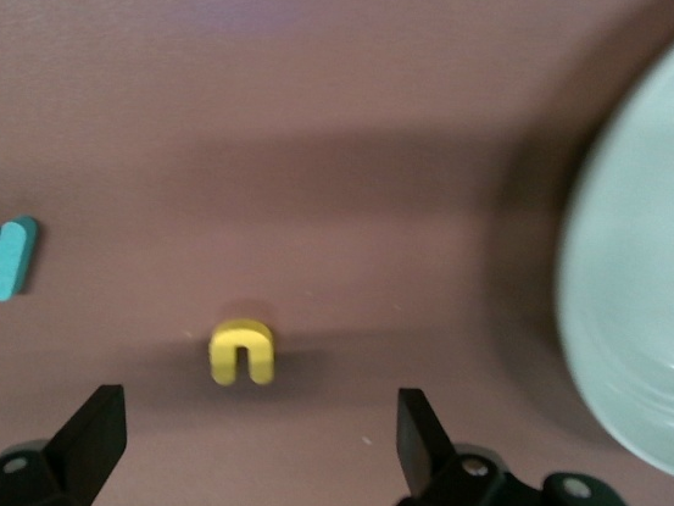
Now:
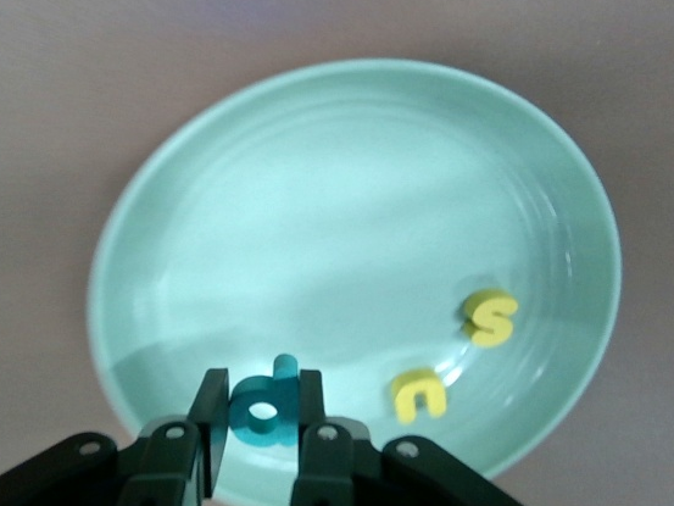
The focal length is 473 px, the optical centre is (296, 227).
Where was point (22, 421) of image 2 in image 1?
[363, 318]
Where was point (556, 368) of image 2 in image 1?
out of view
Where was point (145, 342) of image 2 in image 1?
[587, 227]
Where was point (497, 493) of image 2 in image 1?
on the gripper
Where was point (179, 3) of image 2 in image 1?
out of view
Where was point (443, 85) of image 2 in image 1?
out of view
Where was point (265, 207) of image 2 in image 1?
out of view
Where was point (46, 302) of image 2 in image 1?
[461, 169]
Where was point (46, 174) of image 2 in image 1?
[534, 5]
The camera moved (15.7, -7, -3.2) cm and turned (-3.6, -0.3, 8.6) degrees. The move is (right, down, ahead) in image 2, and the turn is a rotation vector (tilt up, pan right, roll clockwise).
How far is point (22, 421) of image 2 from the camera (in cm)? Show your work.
Same point in image 1: (363, 318)
Lens distortion: small
Without the rotation = (363, 318) rotated by (3.6, 0.3, -8.6) degrees = (375, 277)
Shift in x = 375 - 22 = 353 px
Pixels from centre = 375 - 296 = 79 px
Depth = (focal length * move right - pixels from centre * move ahead) / shift = (473 * 15.7 - 79 * (-3.2)) / 353 = (7426.1 - (-252.8)) / 353 = 7678.9 / 353 = 21.8 cm
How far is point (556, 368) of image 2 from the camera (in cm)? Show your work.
Same point in image 1: out of view, so can't triangulate
Depth by eye ~ 20.0 cm
